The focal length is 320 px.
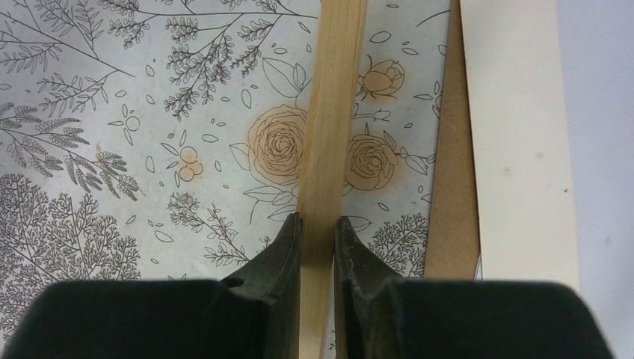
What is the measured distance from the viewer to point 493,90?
0.460 ft

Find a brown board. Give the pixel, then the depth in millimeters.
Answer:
(452,149), 145 millimeters

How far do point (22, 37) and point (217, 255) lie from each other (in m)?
0.17

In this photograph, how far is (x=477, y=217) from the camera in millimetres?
143

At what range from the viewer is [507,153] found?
0.458 ft

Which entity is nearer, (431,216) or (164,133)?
(431,216)

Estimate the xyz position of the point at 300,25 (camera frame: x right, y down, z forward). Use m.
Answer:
(-0.010, -0.077, 0.157)

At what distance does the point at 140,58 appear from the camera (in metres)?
0.17

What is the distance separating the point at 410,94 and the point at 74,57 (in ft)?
0.60

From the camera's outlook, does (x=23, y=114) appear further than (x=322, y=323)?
Yes

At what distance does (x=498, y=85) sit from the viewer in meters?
0.14

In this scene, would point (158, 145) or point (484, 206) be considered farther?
point (158, 145)

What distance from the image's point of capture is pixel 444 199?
0.477 feet

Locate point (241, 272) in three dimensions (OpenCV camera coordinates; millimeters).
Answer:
(-20, 23, 84)

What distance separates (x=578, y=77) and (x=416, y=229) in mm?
94

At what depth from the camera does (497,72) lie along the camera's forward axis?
14.0 centimetres

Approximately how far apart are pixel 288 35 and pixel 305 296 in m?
0.12

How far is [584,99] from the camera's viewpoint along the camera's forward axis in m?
0.14
